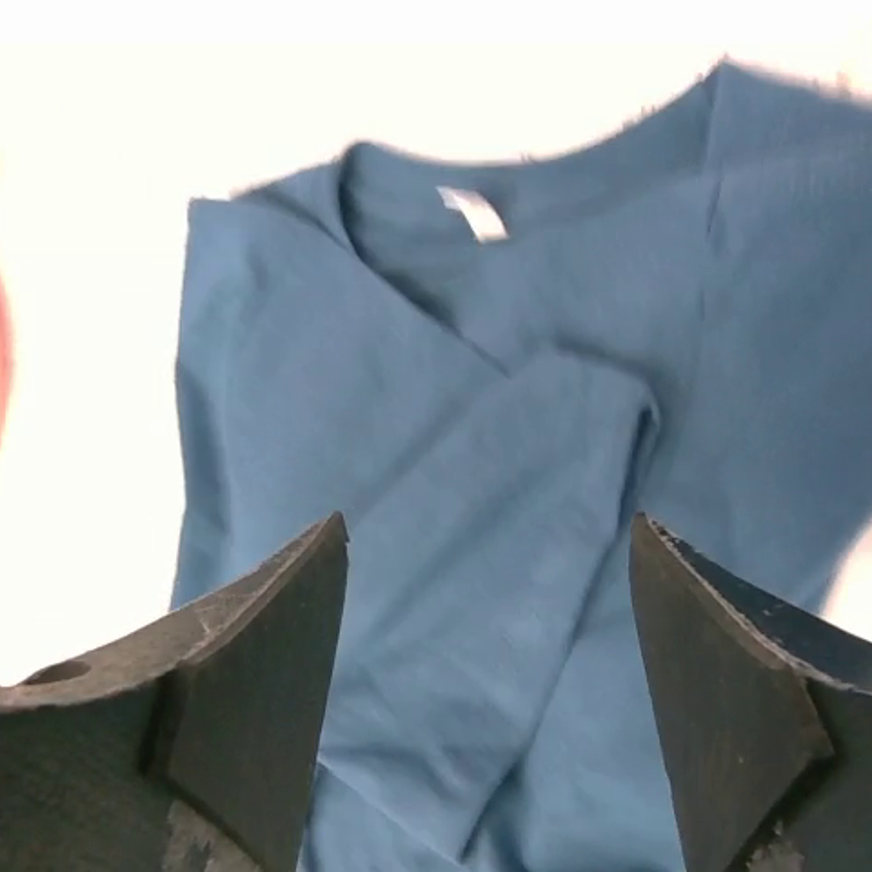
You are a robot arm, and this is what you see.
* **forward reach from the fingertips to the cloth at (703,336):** 2.9 inches
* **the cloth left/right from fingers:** right: 2.4 inches
